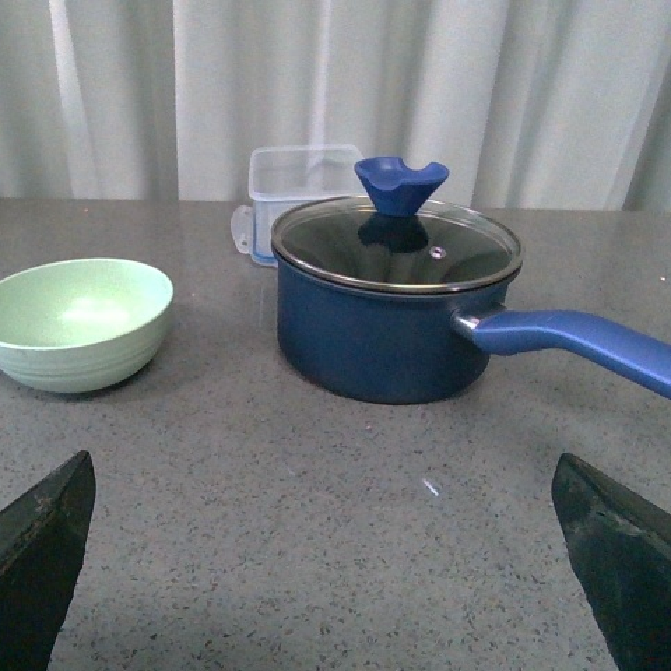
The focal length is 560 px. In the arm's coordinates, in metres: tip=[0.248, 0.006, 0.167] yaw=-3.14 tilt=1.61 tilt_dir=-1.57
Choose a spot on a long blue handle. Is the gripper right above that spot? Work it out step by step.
Long blue handle: at (603, 357)
Where the gripper would land: below the picture
Gap right in the picture ≈ 0.146 m
Gap up in the picture ≈ 0.147 m
Picture right, in the arm's axes = (cos(yaw), sin(yaw)) = (cos(-3.14), sin(-3.14)) = (-1.000, -0.002)
Picture up, in the arm's axes = (-sin(yaw), cos(yaw)) = (0.002, -1.000)
Move = gap right × picture right + gap up × picture up = 0.146 × (-1.000, -0.002) + 0.147 × (0.002, -1.000) = (-0.146, -0.147) m
Target = tip + move = (0.248, 0.006) + (-0.146, -0.147) = (0.102, -0.141) m
Distance to move = √((-0.146)² + (-0.147)²) = 0.207 m
Lined up (within 0.02 m)? 0.207 ≥ 0.02, so no
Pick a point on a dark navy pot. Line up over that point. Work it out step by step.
Dark navy pot: at (396, 306)
Where the gripper would land: below the picture
Gap right in the picture ≈ 0.064 m
Gap up in the picture ≈ 0.218 m
Picture right, in the arm's axes = (cos(yaw), sin(yaw)) = (cos(-3.14), sin(-3.14)) = (-1.000, -0.002)
Picture up, in the arm's axes = (-sin(yaw), cos(yaw)) = (0.002, -1.000)
Move = gap right × picture right + gap up × picture up = 0.064 × (-1.000, -0.002) + 0.218 × (0.002, -1.000) = (-0.064, -0.218) m
Target = tip + move = (0.248, 0.006) + (-0.064, -0.218) = (0.184, -0.212) m
Distance to move = √((-0.064)² + (-0.218)²) = 0.227 m
Already lined up (within 0.02 m)? 0.227 ≥ 0.02, so no
